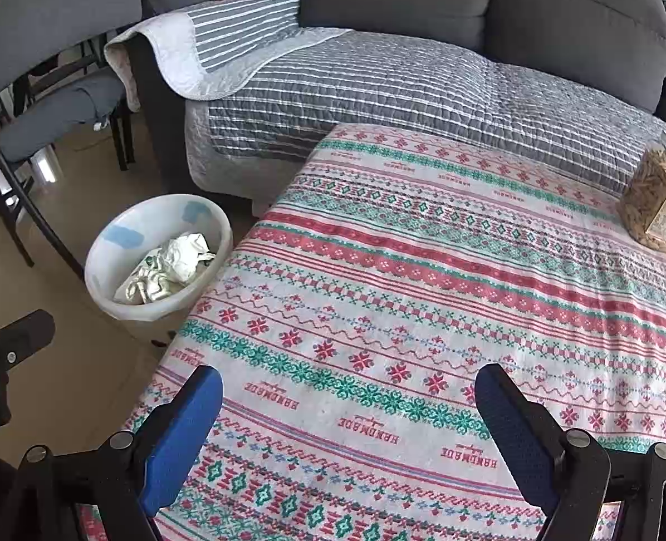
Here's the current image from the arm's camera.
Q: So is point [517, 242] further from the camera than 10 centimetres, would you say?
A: Yep.
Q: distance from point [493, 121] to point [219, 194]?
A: About 62.4 centimetres.
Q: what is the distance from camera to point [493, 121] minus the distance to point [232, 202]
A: About -33.2 centimetres.
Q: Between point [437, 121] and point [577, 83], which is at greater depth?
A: Point [577, 83].
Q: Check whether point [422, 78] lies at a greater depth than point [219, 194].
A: Nope.
